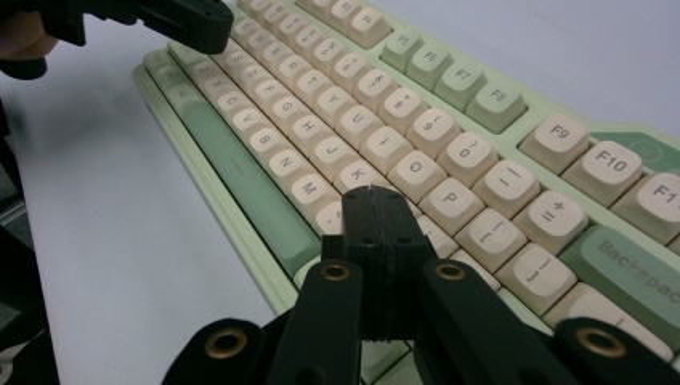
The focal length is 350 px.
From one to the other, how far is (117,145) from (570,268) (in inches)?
10.08

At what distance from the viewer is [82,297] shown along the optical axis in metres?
0.173

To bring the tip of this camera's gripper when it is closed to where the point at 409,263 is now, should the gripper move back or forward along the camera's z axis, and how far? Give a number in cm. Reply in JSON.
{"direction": "back", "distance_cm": 3.8}

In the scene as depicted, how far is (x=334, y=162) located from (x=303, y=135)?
2.3cm

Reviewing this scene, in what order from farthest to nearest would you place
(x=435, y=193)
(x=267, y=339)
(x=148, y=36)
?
(x=148, y=36), (x=435, y=193), (x=267, y=339)

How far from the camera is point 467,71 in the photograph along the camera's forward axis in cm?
15.3

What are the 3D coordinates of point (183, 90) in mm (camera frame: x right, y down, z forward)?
(-90, -59, 201)

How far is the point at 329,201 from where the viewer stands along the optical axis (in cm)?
14.2

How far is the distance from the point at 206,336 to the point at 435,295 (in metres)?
0.039

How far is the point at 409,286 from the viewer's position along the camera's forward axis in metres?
0.075

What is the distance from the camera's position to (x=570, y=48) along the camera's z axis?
0.660 ft

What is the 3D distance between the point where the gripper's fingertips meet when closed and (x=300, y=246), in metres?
0.036

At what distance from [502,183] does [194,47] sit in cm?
15.8

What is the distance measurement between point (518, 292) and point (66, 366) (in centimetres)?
19.1

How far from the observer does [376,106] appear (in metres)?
0.164

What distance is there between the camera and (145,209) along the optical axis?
0.195 metres

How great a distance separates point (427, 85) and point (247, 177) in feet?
0.307

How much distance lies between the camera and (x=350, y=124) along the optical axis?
160 mm

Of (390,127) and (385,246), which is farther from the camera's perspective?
(390,127)

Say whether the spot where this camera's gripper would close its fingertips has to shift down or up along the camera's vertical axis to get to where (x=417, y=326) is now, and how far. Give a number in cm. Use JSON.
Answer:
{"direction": "down", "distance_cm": 2.2}

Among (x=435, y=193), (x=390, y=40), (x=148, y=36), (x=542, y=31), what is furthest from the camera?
(x=148, y=36)

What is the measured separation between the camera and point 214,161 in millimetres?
169

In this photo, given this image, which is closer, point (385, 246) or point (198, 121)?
point (385, 246)

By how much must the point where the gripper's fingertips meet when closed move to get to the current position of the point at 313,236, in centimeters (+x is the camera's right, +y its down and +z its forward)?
(-1.9, 1.1, 2.6)

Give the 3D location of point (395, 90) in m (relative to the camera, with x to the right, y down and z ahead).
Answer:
(0.026, -0.048, 0.164)

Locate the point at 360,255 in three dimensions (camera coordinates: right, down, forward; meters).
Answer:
(0.004, 0.014, 0.075)

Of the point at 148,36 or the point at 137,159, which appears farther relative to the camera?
the point at 148,36
